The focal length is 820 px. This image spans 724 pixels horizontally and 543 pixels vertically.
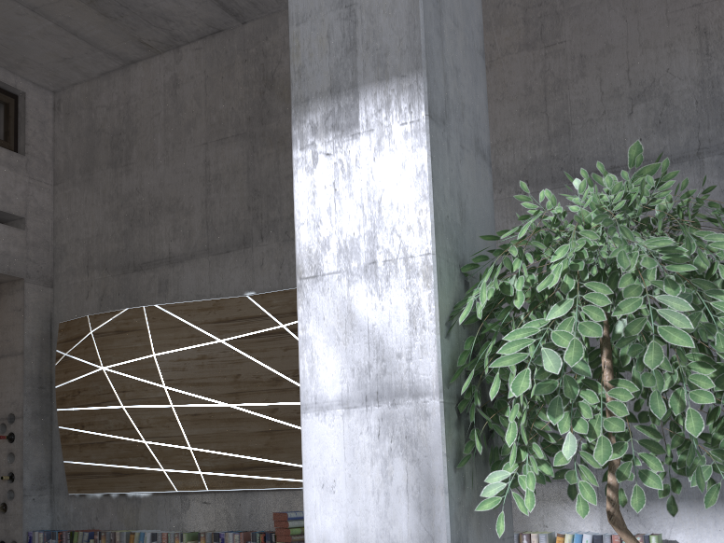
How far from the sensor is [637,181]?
204 cm

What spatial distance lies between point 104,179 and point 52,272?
1007 mm

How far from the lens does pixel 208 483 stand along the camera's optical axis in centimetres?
626

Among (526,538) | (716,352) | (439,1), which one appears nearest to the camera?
(716,352)

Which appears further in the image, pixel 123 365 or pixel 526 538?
pixel 123 365

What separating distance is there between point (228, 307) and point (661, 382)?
503cm

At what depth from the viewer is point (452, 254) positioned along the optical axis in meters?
2.15

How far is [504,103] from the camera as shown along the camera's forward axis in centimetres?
580

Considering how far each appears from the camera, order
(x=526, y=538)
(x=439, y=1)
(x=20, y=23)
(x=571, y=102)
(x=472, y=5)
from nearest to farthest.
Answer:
(x=439, y=1) < (x=472, y=5) < (x=526, y=538) < (x=571, y=102) < (x=20, y=23)

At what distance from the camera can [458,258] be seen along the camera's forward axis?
2194mm

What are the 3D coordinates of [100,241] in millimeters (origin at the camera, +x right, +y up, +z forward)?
(-2350, 267, 7380)

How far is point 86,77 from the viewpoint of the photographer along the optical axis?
777 cm

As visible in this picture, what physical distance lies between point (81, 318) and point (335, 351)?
5382mm

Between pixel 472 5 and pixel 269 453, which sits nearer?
pixel 472 5

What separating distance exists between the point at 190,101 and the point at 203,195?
0.86m

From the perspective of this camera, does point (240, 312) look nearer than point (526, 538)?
No

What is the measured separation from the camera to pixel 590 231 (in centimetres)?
190

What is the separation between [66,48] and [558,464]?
6.64m

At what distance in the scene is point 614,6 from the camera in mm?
5574

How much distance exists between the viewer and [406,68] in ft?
7.18

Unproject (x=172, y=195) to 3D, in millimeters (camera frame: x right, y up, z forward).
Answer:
(-1620, 639, 7074)

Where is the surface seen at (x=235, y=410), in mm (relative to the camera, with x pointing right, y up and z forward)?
(-980, -1070, 6239)

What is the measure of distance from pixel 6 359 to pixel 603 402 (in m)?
6.66
